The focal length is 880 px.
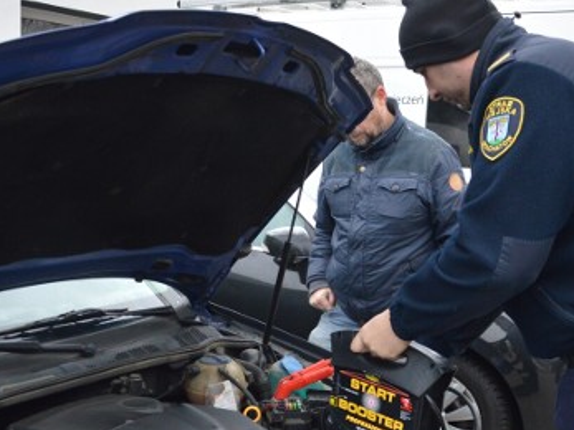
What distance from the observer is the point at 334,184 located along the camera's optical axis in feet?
12.5

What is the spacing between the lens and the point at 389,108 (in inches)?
145

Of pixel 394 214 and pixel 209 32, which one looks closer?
pixel 209 32

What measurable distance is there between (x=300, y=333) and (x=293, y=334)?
0.06m

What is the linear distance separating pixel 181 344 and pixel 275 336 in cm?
129

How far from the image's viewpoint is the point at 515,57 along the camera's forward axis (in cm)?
207

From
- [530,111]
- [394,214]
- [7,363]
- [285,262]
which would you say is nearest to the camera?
[530,111]

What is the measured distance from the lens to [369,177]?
3.66 m

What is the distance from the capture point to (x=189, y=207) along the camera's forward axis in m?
2.69

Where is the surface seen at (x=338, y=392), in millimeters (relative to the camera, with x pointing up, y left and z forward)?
(-474, -137, 2325)

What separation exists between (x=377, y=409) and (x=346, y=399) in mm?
118

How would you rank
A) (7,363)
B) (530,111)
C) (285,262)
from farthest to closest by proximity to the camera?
1. (285,262)
2. (7,363)
3. (530,111)

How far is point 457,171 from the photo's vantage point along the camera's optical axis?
3.65 m

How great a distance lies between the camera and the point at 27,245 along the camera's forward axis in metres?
2.38

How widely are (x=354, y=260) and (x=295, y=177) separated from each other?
0.97 m

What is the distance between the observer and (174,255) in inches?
112

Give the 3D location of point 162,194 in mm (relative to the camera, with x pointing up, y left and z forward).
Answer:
(60, 362, 2574)

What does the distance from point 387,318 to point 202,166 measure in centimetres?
74

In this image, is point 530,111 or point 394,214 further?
point 394,214

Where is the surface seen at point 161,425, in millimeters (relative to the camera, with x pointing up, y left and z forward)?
(-560, 334, 2311)

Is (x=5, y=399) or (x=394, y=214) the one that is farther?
(x=394, y=214)

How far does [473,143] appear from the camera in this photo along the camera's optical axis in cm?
222

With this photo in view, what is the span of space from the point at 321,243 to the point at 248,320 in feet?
2.05
